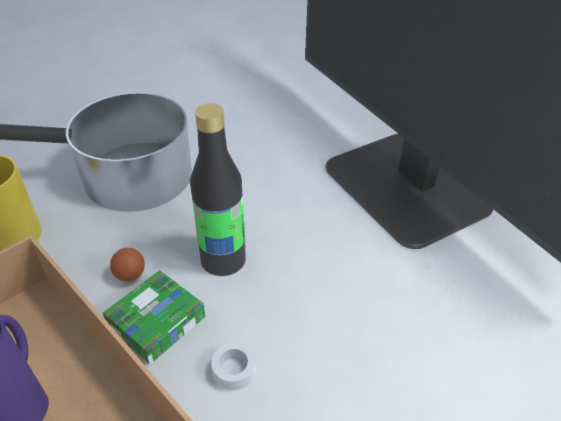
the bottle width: 5.7 centimetres
